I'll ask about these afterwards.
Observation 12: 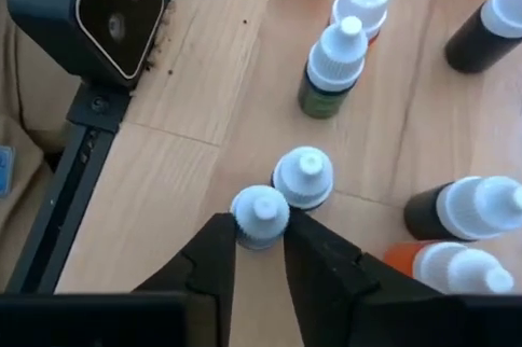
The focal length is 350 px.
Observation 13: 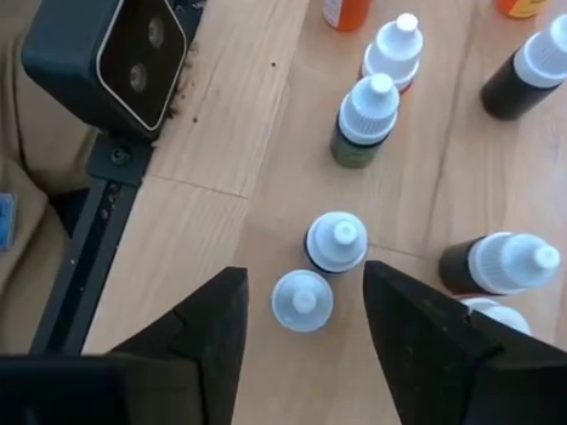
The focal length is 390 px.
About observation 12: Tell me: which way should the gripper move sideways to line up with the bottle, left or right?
right
